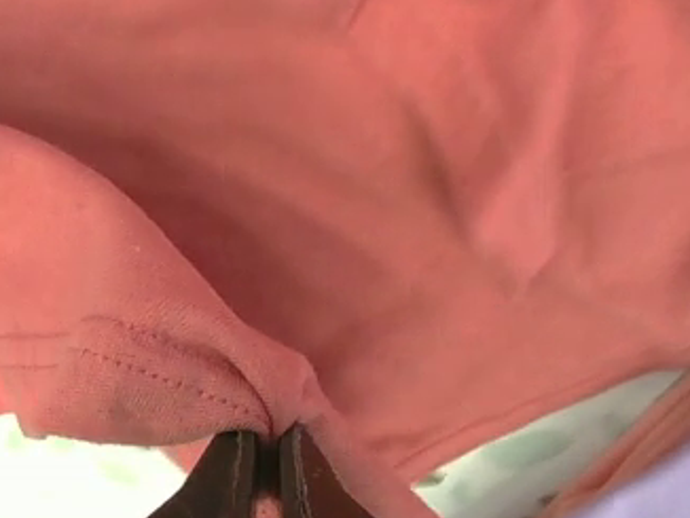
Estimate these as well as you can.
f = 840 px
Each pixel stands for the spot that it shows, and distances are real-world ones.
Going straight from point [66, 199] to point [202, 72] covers 5.2 cm.
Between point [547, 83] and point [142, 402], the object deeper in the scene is point [547, 83].
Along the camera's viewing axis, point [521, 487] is 28.7 cm out.
